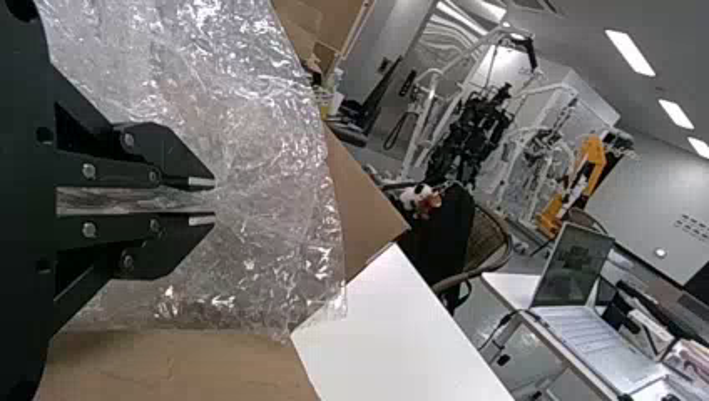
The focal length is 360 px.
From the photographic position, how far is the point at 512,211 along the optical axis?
5.112 meters

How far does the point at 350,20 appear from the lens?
3.446 m

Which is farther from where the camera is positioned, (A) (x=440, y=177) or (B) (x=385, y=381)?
(A) (x=440, y=177)

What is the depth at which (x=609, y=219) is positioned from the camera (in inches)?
323.02

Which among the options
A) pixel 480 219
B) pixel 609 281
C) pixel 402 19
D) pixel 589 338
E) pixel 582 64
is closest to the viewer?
pixel 589 338

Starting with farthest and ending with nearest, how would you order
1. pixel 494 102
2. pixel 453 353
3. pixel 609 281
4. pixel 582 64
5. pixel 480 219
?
pixel 582 64, pixel 494 102, pixel 480 219, pixel 609 281, pixel 453 353

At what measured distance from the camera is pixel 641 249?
7.796 metres

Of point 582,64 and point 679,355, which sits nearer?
point 679,355

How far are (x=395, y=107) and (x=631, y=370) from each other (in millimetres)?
4324

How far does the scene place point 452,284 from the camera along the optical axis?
109.0cm

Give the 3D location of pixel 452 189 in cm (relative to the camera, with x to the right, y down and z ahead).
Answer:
(32.0, -3.2, 126.1)

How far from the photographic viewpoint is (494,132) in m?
3.087

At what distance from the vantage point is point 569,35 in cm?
515.7

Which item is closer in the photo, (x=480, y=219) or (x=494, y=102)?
(x=480, y=219)

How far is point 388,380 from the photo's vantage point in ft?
1.091

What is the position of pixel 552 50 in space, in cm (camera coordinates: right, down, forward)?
(319.6, -246.2, 598.5)

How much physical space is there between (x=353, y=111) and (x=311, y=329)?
4.879m

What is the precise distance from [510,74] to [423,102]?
3.186 m

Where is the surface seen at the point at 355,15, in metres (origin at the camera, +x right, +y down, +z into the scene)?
(-0.047, -1.743, 3.437)

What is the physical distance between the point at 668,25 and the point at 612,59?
5.083 ft

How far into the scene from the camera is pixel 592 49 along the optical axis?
5164 mm

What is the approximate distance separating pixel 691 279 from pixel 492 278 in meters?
8.959

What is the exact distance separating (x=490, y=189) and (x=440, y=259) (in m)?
3.933
